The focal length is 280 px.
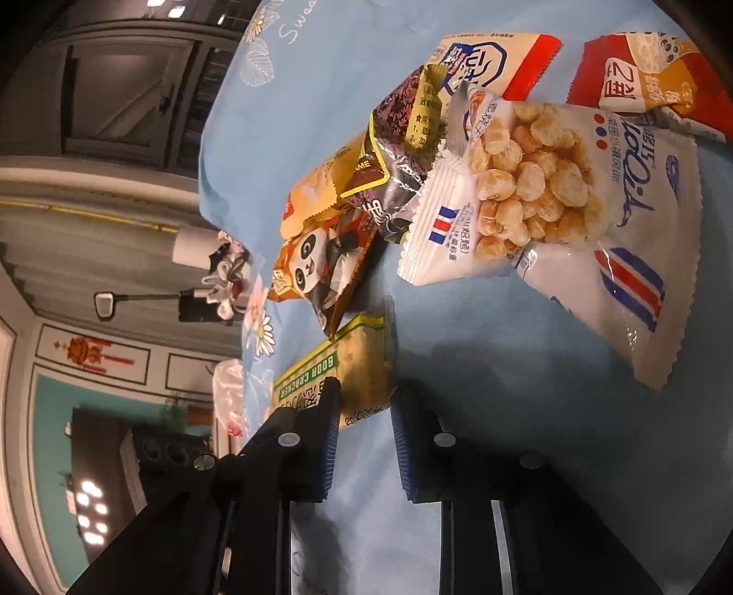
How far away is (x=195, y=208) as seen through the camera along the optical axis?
1.046m

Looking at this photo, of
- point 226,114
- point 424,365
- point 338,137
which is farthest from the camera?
point 226,114

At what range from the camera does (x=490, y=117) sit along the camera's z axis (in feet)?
0.173

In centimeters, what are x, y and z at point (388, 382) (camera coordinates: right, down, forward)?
(1.0, 3.9, 12.6)

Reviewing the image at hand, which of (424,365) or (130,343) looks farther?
(130,343)

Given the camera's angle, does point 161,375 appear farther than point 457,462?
Yes

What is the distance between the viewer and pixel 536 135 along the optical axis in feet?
0.152

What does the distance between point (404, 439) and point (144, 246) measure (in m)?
1.441

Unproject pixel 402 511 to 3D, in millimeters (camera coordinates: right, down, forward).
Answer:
(16, 95, 100)

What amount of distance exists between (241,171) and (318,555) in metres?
0.515

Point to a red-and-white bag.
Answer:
(500, 59)

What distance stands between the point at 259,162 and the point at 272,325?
10.56 inches

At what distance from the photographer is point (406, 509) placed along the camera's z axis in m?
0.099

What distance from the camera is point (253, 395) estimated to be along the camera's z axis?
326mm

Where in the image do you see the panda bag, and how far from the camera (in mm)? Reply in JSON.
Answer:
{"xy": [321, 270], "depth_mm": 146}

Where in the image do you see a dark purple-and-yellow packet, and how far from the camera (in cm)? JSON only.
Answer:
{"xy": [404, 151], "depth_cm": 7.7}

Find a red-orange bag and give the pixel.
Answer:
[643, 77]

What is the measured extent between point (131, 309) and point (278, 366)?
6.256 feet

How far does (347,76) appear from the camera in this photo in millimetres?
256

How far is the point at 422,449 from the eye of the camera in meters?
0.072

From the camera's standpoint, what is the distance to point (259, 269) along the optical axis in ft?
1.358
